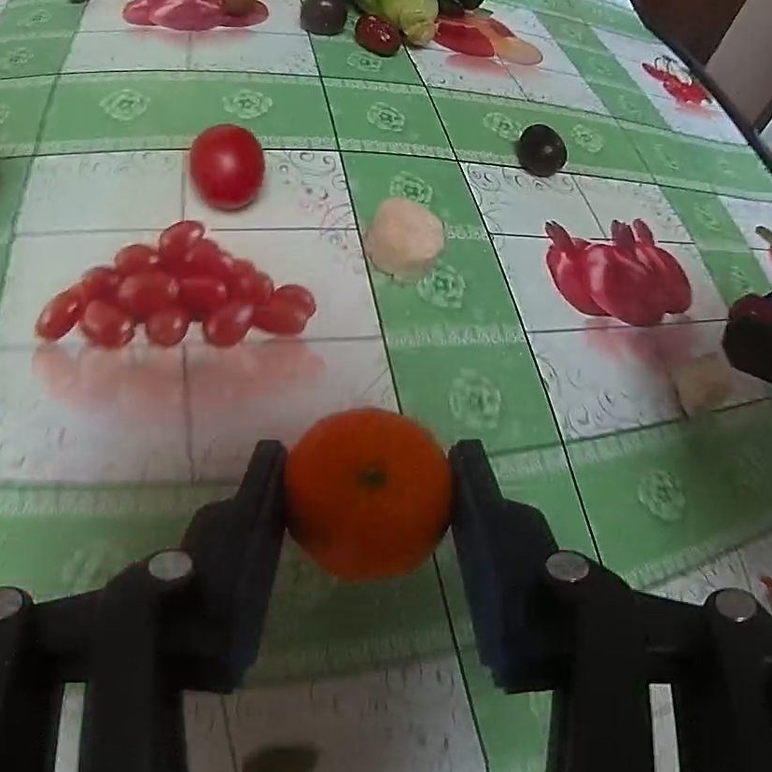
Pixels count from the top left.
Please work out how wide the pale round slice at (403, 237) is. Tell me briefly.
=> Something like 2.8 cm.
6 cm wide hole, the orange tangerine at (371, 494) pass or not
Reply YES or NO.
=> YES
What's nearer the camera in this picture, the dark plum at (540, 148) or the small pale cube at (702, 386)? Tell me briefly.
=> The small pale cube, it seems.
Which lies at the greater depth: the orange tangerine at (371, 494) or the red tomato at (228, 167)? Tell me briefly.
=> the red tomato
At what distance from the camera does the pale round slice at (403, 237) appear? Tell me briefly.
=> 20.3 cm from the camera.
